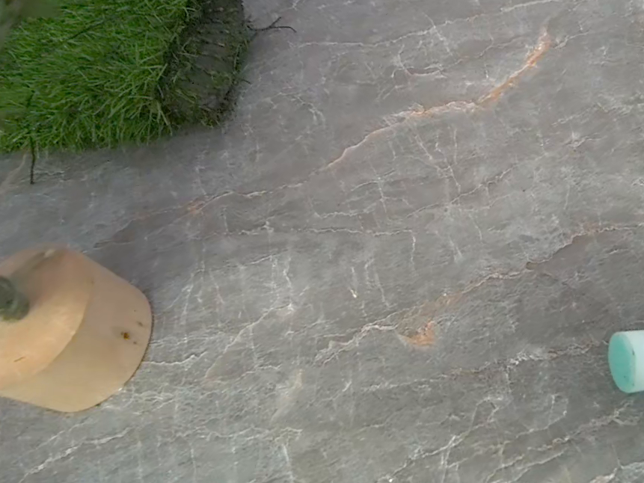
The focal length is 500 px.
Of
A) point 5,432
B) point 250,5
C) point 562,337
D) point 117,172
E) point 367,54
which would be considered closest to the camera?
point 562,337

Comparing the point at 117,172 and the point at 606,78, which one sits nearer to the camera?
the point at 606,78

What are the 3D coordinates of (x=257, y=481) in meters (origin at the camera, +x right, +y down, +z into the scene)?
(-0.030, 0.114, 0.262)

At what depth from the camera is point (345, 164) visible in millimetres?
339

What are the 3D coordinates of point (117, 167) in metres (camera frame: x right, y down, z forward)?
(-0.139, -0.048, 0.411)

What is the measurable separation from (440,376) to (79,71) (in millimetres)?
321

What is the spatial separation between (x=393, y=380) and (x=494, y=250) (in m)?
0.088

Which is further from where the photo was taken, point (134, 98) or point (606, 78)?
point (134, 98)

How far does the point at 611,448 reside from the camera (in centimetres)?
20.3

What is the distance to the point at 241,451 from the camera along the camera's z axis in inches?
10.74

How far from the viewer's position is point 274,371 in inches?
11.32

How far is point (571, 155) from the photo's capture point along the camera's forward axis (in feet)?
0.928

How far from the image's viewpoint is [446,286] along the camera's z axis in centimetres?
27.3

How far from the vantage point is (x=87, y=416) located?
12.50 inches

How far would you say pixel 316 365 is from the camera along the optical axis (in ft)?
0.917

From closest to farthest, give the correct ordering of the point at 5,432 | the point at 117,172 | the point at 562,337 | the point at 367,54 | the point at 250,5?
the point at 562,337
the point at 5,432
the point at 367,54
the point at 117,172
the point at 250,5

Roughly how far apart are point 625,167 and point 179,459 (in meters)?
0.292

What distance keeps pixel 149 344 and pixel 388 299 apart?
146mm

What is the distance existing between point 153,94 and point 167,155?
0.039 metres

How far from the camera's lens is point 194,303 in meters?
0.330

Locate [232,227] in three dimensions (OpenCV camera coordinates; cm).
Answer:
(-5.3, -0.7, 34.7)

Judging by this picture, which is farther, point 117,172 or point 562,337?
point 117,172

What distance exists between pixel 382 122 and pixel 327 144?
0.131ft
